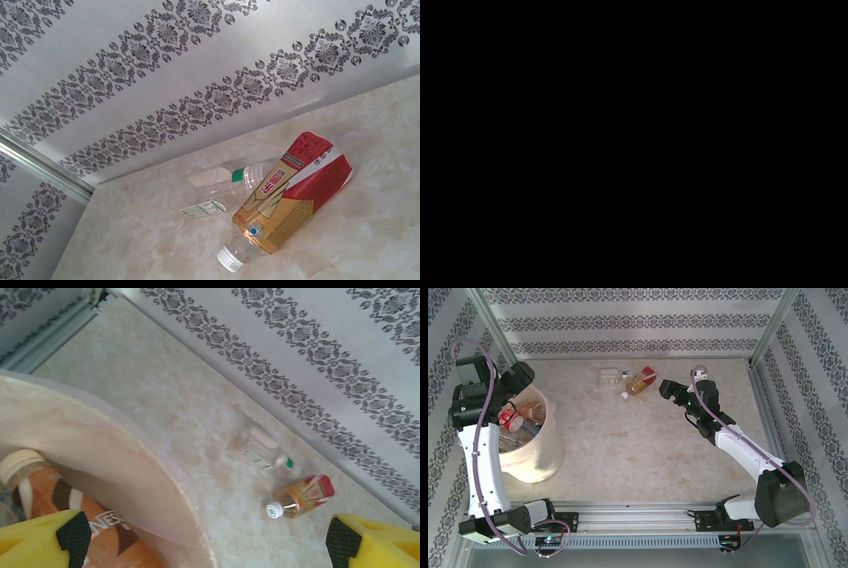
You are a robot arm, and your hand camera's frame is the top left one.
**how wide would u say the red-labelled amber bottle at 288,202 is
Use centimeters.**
6.8

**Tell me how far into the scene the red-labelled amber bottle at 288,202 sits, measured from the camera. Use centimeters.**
34.4

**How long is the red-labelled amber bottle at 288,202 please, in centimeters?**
17.8

